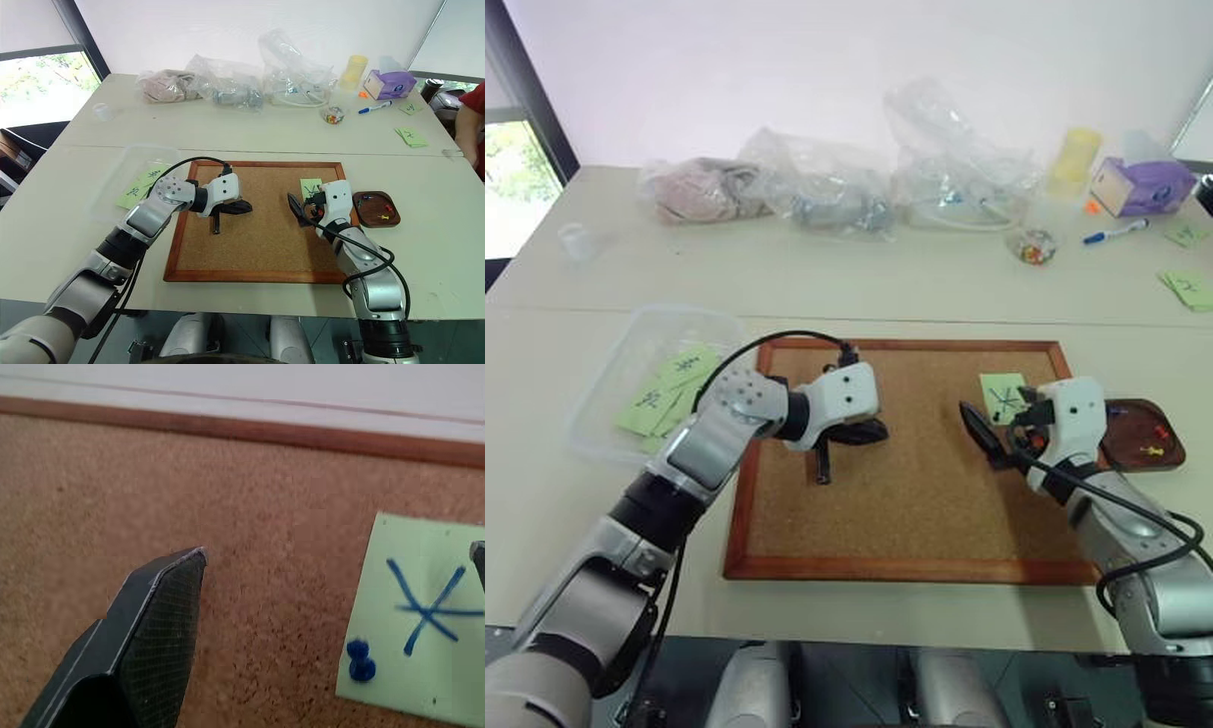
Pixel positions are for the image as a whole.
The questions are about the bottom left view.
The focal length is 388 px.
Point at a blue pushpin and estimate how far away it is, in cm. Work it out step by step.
Pixel: (360, 662)
Opposite edges: (359, 639), (363, 682)
Apparent size = sqrt((363 - 359)^2 + (682 - 639)^2) = 43 px
True size ≈ 1.3 cm
Depth = focal length * true size / apparent size = 388 * 1.3 / 43 = 11.7 cm
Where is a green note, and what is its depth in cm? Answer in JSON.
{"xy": [442, 630], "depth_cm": 12.0}
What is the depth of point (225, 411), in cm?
23.6
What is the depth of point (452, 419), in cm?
21.4
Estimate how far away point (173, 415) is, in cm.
22.0
